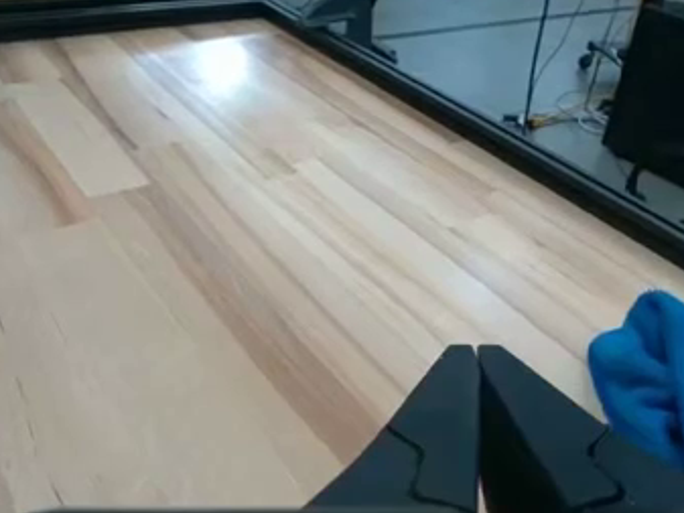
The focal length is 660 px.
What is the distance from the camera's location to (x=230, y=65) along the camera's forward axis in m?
0.66

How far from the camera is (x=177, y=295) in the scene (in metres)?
0.37

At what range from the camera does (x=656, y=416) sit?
0.943ft

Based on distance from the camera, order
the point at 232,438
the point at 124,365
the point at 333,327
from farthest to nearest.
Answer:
the point at 333,327
the point at 124,365
the point at 232,438

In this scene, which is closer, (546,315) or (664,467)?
(664,467)

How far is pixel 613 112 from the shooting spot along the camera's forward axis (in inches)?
96.13

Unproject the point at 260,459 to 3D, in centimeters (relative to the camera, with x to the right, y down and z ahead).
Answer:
(-3.4, 8.7, 28.7)

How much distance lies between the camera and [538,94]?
9.652ft

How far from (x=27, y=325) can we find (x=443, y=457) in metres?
0.33

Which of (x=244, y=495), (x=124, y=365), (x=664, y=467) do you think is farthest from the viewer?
(x=124, y=365)

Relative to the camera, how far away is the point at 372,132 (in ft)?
1.83

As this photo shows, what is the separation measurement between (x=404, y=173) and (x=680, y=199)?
83.10 inches

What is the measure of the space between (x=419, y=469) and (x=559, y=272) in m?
0.37

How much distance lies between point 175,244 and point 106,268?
4.2 cm

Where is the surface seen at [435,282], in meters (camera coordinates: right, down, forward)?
(0.058, 0.016, 0.395)

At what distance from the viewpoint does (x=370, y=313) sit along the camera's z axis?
1.209ft

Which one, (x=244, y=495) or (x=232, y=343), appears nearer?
(x=244, y=495)

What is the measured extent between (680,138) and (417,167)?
2123mm

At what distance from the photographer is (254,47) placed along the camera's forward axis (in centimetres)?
70.5

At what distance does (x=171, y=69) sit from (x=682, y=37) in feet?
6.91

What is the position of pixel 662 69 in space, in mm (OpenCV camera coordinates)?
(1155, -674, 2232)

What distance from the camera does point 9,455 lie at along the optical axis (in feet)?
0.93
